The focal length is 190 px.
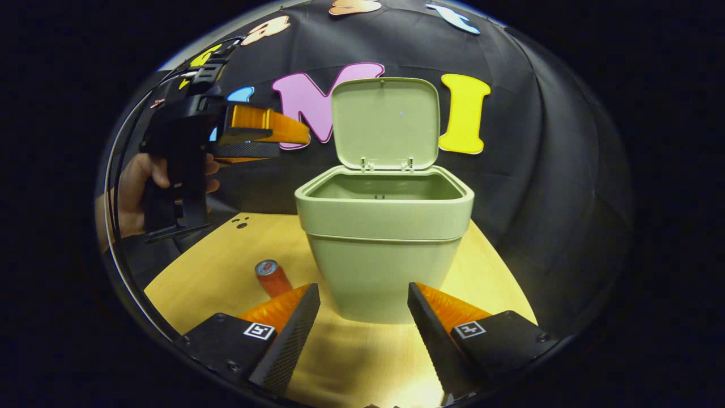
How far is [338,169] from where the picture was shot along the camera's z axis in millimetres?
332

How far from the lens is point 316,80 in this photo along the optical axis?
15.57 inches

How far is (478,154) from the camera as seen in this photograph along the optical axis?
1.534 feet

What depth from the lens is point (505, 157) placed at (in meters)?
0.448

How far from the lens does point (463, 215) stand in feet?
0.526

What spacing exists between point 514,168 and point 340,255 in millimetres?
655

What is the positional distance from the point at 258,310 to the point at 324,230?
117mm

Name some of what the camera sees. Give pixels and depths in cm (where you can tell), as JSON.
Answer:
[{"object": "green garbage bin", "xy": [385, 249], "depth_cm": 18.9}, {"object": "wooden desktop", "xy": [351, 357]}]

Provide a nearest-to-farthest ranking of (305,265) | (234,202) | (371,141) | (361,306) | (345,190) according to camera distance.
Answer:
(361,306) < (371,141) < (345,190) < (305,265) < (234,202)

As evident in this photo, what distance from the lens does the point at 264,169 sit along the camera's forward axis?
0.601m

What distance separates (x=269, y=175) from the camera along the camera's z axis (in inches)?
24.38

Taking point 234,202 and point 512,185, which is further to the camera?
point 234,202

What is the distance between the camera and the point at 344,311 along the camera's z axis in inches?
11.14

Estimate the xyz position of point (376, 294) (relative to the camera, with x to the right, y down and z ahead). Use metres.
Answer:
(0.019, 0.139, 0.234)

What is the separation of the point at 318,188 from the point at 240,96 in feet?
1.928

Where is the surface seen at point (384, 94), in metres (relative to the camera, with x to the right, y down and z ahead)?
(0.036, -0.221, 0.252)

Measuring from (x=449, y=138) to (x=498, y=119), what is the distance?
0.201m

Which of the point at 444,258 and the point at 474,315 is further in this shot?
the point at 444,258
